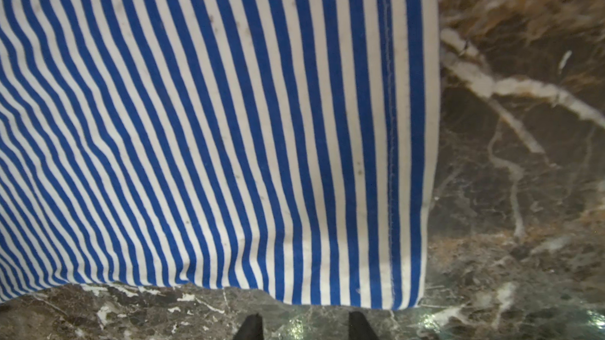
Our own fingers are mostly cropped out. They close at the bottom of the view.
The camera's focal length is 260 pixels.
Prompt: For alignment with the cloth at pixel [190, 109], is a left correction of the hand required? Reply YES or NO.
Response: YES

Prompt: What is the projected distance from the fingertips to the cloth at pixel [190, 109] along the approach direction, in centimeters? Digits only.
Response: 5.0

